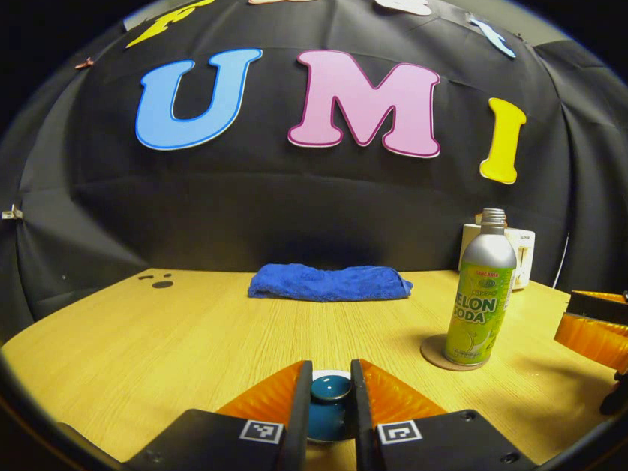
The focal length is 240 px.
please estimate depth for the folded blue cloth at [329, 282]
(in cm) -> I'd say 47.2 centimeters.
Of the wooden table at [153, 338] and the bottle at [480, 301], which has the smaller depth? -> The bottle is closer.
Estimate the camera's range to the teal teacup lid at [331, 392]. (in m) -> 0.102 meters from the camera.
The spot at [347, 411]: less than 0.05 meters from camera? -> No
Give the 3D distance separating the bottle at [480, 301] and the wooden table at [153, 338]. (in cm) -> That's roughly 39.5 centimeters.
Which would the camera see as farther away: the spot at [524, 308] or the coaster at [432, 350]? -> That's the spot at [524, 308].
